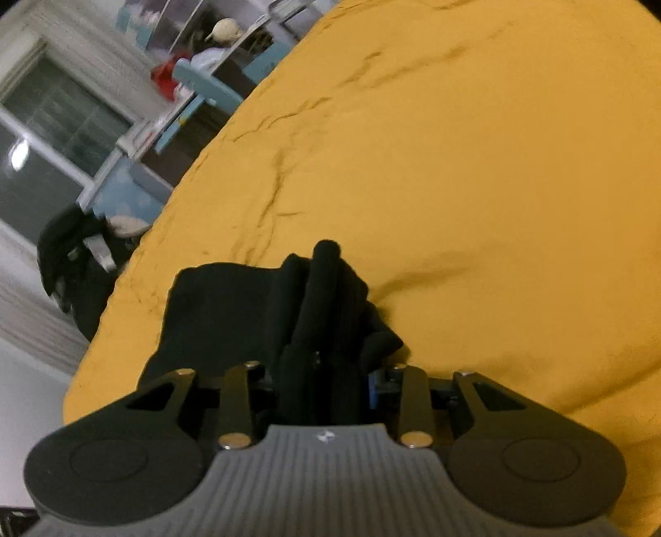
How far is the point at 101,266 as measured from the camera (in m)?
1.564

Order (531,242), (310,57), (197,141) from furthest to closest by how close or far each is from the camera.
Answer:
1. (197,141)
2. (310,57)
3. (531,242)

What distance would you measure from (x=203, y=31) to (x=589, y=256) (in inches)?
111.46

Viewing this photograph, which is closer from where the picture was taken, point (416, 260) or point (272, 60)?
point (416, 260)

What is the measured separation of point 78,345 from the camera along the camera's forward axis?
158.0 cm

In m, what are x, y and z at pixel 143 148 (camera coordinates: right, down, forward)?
(-1.255, -0.871, 1.662)

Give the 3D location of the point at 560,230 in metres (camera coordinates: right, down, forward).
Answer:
(0.103, -0.022, 0.111)

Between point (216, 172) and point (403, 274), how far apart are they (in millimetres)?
440

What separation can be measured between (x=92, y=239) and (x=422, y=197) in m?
2.081

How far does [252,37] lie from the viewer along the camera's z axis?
134.8cm

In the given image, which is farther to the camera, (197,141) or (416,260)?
(197,141)

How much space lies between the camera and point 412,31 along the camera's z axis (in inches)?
14.57

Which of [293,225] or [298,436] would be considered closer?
[298,436]

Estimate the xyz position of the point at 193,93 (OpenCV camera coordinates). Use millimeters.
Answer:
(-905, -1223, 1636)

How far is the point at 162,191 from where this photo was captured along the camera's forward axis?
1.985 m

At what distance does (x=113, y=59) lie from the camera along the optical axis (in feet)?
5.164

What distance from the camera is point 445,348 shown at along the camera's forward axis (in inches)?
4.85

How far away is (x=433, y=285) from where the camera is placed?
0.142m

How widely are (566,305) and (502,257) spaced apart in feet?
0.126

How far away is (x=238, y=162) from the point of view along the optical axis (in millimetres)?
435

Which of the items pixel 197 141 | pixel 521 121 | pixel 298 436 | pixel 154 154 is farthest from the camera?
pixel 197 141

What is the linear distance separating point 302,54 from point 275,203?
637mm

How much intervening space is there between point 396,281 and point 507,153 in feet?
0.336
